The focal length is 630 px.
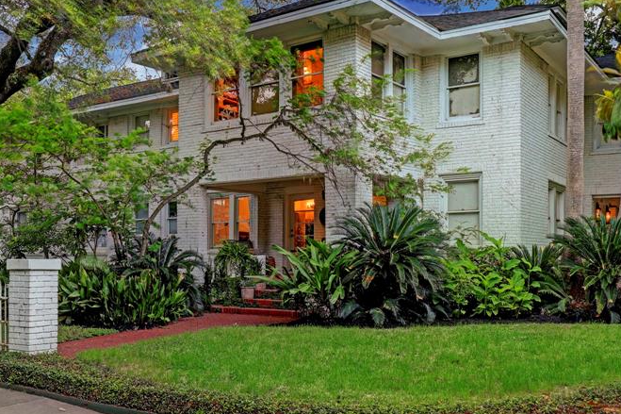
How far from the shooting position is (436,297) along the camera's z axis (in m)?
9.95

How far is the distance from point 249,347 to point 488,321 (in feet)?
13.3

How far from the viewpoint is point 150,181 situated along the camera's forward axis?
40.9ft

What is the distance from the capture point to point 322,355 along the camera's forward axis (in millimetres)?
7288

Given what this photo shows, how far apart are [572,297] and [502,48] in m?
6.31

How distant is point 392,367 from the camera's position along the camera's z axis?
6.59 m

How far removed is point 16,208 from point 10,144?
2.25 meters

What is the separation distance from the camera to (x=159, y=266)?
1218 cm

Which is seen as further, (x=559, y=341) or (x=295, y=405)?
(x=559, y=341)

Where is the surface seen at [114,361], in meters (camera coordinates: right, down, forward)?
(-2.30, 1.81, 7.33)

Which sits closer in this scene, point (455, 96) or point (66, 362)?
point (66, 362)

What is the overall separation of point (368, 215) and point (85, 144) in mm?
5300

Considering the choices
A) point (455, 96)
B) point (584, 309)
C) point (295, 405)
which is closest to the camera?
point (295, 405)

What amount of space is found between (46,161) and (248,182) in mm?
4503

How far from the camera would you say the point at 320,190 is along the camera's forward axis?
16.0 m

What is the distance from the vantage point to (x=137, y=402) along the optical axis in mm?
5884

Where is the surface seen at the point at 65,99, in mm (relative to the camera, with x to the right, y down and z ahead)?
(-6329, -2774, 15982)

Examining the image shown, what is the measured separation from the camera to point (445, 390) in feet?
18.7

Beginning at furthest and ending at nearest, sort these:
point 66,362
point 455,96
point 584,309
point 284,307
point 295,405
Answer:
point 455,96 > point 284,307 > point 584,309 > point 66,362 > point 295,405

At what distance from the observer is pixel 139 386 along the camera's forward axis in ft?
19.9

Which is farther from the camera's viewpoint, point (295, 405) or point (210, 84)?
point (210, 84)

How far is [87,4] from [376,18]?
578cm

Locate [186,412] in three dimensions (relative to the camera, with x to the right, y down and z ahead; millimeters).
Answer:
(-1101, 1812, 5567)
